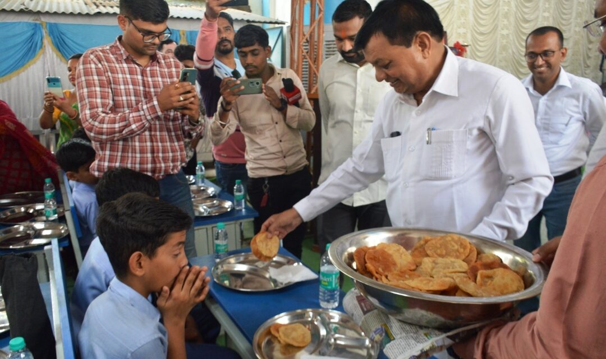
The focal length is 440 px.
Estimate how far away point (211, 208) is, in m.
3.08
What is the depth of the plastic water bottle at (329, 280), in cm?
160.7
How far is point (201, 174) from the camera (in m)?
3.85
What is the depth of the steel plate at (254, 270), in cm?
191.0
